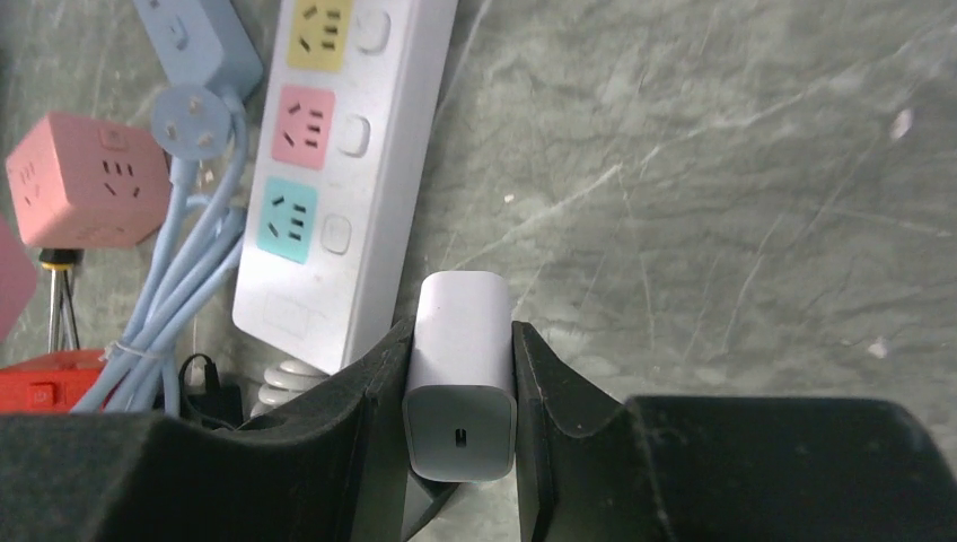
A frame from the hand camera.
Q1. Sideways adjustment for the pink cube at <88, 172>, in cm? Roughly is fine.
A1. 22 centimetres left

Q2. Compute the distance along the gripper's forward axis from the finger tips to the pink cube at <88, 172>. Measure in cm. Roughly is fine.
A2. 13 centimetres

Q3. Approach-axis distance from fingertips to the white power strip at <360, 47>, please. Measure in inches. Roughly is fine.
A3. 4 inches

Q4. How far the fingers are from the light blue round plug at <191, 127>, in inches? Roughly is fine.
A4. 7 inches

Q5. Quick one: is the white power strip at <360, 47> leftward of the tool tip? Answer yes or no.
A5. yes

